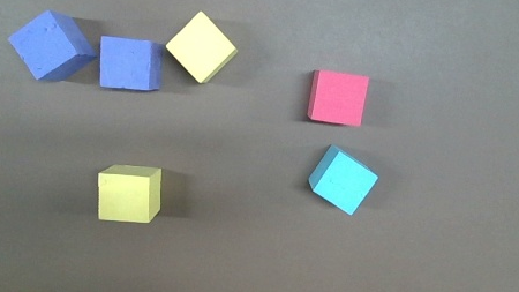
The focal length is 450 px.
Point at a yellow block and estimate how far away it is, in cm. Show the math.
Position in the image: (201, 46)
Endpoints: (182, 28), (221, 68)
Apparent span = sqrt((221 - 182)^2 + (68 - 28)^2) = 56 px
True span ≈ 6.3 cm
Distance = focal length * true span / apparent span = 450 * 6.3 / 56 = 50.6 cm
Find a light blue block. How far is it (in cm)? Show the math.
Position in the image: (341, 179)
Endpoints: (318, 164), (364, 195)
Apparent span = sqrt((364 - 318)^2 + (195 - 164)^2) = 55 px
True span ≈ 6.8 cm
Distance = focal length * true span / apparent span = 450 * 6.8 / 55 = 55.6 cm
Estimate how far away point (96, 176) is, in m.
0.61
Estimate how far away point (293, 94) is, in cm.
58.7
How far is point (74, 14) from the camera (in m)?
0.57
